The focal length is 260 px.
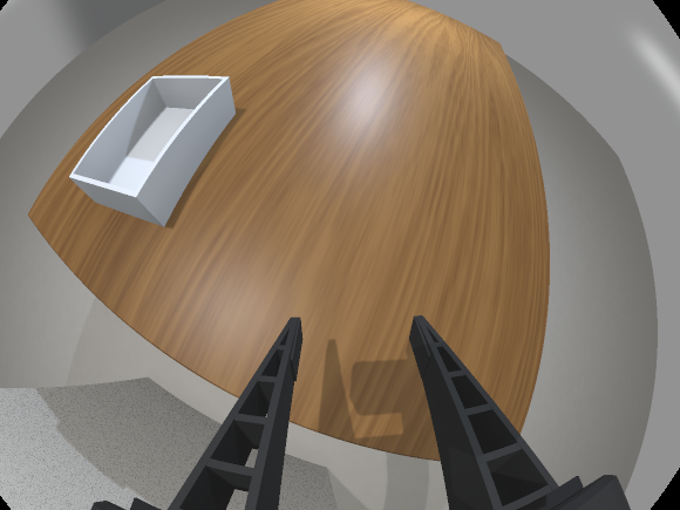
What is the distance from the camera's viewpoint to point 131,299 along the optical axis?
17.2 centimetres

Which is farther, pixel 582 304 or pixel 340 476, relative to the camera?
pixel 582 304

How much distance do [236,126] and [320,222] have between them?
0.523 ft

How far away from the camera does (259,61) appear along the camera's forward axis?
1.006 ft

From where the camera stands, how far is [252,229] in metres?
0.213

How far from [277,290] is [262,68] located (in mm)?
331

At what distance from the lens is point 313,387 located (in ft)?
0.582

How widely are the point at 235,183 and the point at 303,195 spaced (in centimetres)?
6.8

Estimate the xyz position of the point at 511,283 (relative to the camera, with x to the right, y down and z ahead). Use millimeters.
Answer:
(190, 31, 237)

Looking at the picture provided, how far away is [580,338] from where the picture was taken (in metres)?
1.023

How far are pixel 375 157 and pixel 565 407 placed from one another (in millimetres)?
1707

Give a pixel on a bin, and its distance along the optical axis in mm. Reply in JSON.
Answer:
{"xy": [145, 140], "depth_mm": 226}

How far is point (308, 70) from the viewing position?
1.011 ft

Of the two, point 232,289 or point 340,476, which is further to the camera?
point 340,476

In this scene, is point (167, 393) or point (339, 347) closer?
point (339, 347)

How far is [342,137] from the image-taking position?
26.5 centimetres

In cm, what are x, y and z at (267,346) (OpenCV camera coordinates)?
(-5.5, 7.1, 18.3)

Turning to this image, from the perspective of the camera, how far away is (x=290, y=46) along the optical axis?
0.335 m
